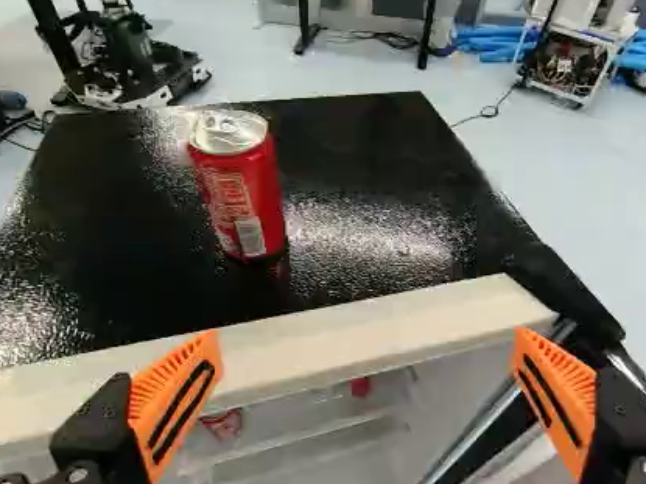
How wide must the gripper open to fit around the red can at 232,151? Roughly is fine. To fit around the red can at 232,151, the fingers should spread 5 centimeters.
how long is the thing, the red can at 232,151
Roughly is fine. The overall length of the red can at 232,151 works out to 11 centimeters.
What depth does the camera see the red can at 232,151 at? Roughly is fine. By my estimate, the red can at 232,151 is 24 centimeters from the camera.
